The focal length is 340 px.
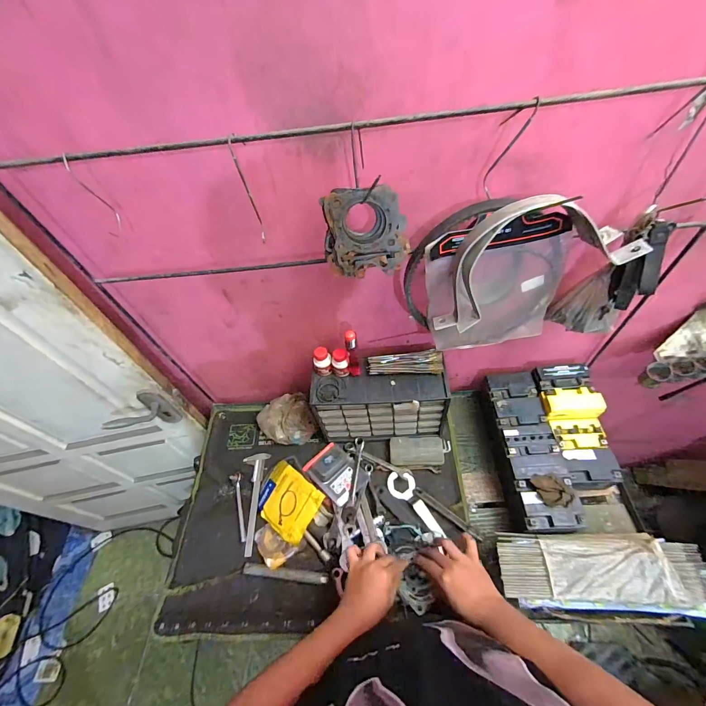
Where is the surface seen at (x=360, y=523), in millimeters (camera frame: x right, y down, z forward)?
(15, 371, 738)

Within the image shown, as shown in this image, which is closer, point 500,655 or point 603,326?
point 500,655

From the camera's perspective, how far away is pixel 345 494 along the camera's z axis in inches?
30.55

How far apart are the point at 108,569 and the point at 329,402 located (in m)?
1.386

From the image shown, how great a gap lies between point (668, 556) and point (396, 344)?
617mm

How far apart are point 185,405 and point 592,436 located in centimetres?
97.4

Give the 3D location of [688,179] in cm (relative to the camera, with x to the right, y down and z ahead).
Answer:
(50.8, -26.2, 51.4)

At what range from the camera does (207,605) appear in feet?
2.246

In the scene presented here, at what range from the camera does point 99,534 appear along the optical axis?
1.464m

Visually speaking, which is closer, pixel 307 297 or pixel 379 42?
pixel 379 42

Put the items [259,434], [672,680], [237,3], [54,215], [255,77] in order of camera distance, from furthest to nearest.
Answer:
[672,680], [259,434], [54,215], [255,77], [237,3]

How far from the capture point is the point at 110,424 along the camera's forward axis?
2.586 ft

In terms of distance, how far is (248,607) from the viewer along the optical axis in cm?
68.3

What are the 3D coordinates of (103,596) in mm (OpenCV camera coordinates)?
(-992, 967, 1350)

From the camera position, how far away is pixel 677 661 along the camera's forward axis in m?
1.058

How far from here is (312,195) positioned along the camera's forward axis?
510 mm

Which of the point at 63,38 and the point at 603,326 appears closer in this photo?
the point at 63,38

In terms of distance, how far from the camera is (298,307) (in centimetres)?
70.6

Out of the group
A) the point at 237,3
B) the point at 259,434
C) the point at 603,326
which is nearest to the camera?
the point at 237,3

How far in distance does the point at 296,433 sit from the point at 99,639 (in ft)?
4.117

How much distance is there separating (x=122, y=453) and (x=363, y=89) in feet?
3.981

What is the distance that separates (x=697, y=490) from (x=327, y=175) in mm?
1556

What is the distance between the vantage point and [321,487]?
766mm
